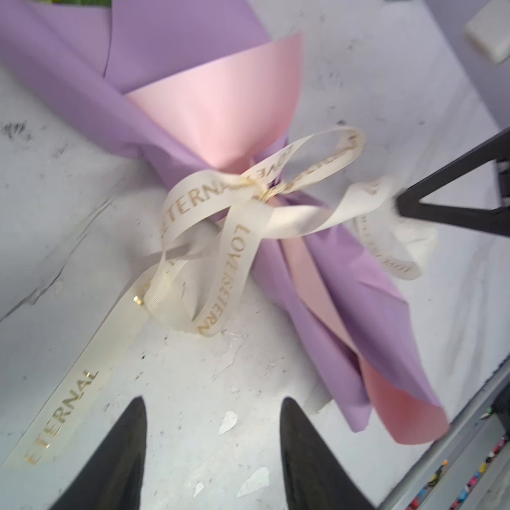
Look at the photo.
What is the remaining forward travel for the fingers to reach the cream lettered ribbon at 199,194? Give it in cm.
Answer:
10.9 centimeters
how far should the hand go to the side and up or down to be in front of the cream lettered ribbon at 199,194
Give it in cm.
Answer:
Left 0.8 centimeters, up 3.8 centimeters
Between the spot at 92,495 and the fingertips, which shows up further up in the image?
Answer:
The fingertips
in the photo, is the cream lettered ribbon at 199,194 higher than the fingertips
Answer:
Yes
